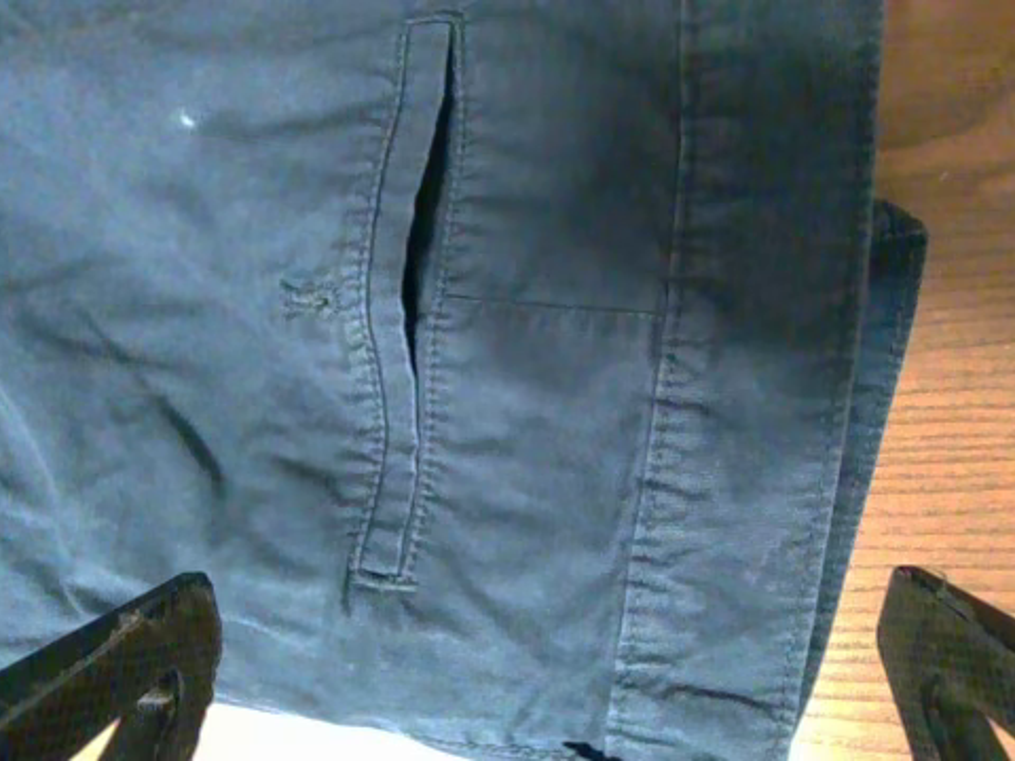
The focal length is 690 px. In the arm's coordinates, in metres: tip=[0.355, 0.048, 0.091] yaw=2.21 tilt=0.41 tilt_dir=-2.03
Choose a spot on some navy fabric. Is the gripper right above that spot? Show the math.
Navy fabric: pixel (392, 318)
Going straight down, the gripper lands at: (613, 485)
Error right in the picture ≈ -0.066 m
Error up in the picture ≈ 0.045 m
Picture right, in the arm's axes = (cos(yaw), sin(yaw)) = (cos(2.21), sin(2.21)) = (-0.597, 0.803)
Picture up, in the arm's axes = (-sin(yaw), cos(yaw)) = (-0.803, -0.597)
Move = error right × picture right + error up × picture up = -0.066 × (-0.597, 0.803) + 0.045 × (-0.803, -0.597) = (0.003, -0.080) m
Goal = tip + move = (0.355, 0.048) + (0.003, -0.080) = (0.358, -0.032) m
Distance to move = √(0.003² + (-0.080)²) = 0.080 m
Lined up (within 0.02 m)? 0.080 ≥ 0.02, so no
